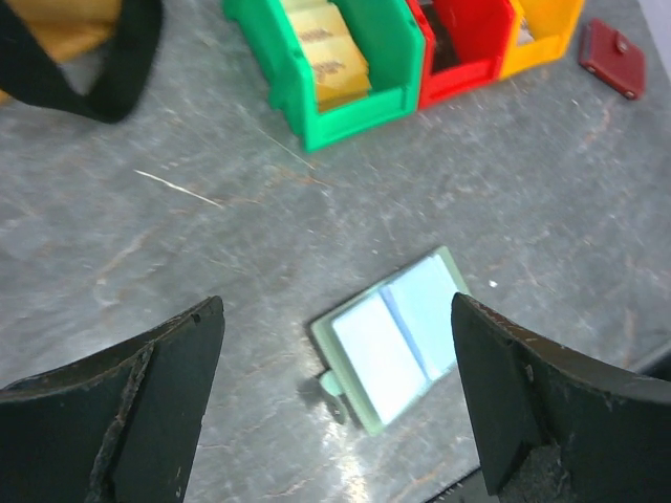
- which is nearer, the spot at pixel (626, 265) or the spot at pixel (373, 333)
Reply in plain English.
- That would be the spot at pixel (373, 333).
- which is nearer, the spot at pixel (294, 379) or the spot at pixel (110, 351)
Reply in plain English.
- That would be the spot at pixel (110, 351).
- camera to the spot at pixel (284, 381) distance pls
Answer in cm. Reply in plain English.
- Approximately 32.5 cm.
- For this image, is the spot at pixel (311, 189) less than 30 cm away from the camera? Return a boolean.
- false
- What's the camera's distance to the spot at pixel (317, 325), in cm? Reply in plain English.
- About 33.6 cm from the camera.
